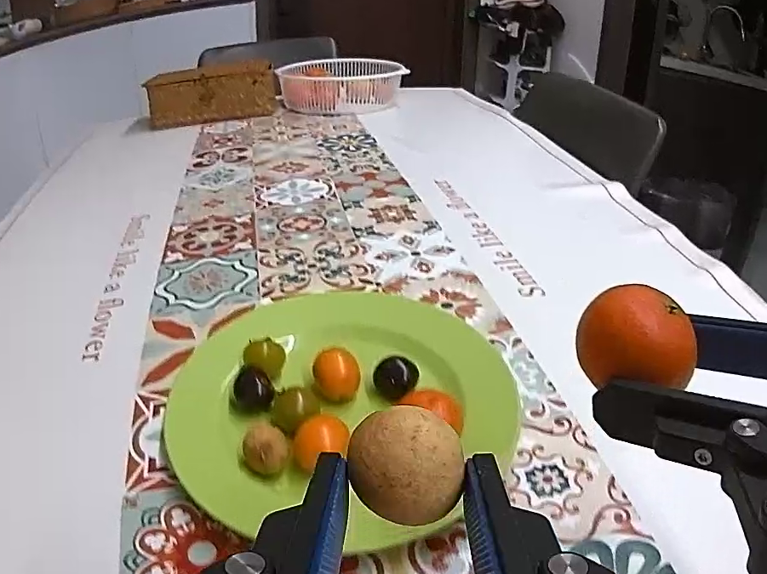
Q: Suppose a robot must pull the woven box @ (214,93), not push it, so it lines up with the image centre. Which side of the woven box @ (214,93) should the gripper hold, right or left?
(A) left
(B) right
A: B
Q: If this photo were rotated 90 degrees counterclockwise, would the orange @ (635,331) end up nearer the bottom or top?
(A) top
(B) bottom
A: A
